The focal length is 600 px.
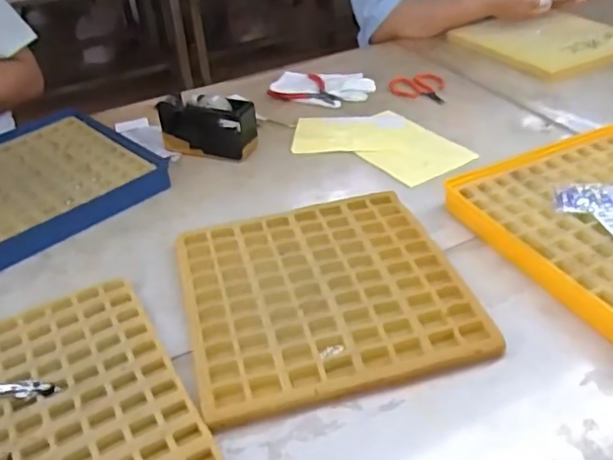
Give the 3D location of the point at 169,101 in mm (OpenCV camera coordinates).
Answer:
(-193, -182, 853)

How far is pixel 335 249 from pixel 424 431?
0.747 ft

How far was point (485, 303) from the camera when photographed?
561mm

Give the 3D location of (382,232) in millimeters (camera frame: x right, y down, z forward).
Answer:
(82, 3, 650)

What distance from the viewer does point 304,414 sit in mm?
480

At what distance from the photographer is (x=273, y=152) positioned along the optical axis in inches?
33.37

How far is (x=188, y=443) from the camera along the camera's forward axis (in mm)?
455

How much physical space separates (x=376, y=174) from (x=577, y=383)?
1.228 ft

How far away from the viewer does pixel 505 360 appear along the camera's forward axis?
507mm

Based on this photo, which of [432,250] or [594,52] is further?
[594,52]

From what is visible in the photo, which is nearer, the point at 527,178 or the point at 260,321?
the point at 260,321

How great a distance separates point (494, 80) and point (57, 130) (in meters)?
0.694

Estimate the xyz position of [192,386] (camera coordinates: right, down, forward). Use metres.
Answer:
(-0.093, 0.129, 0.498)

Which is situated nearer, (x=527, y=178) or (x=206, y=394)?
(x=206, y=394)

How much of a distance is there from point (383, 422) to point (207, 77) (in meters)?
2.379

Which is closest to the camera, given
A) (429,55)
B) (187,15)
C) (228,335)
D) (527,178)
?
(228,335)

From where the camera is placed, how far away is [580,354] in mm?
511

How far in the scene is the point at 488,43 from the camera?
3.609 feet

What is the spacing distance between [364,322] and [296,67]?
659 millimetres

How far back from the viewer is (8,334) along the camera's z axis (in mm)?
566

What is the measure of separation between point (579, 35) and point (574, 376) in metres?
0.801

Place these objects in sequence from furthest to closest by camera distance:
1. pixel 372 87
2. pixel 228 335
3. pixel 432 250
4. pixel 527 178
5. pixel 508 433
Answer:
pixel 372 87, pixel 527 178, pixel 432 250, pixel 228 335, pixel 508 433

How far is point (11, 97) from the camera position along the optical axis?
3.281 ft
